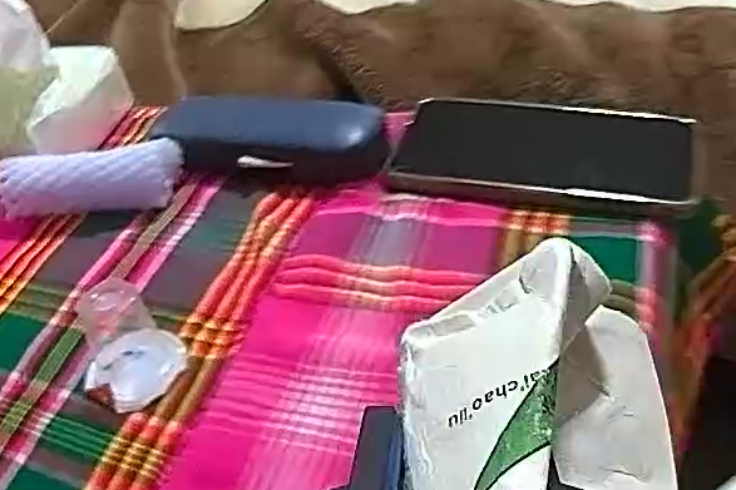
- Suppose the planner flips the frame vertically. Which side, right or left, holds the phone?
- Right.
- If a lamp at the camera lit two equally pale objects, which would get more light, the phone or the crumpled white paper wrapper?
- The crumpled white paper wrapper.
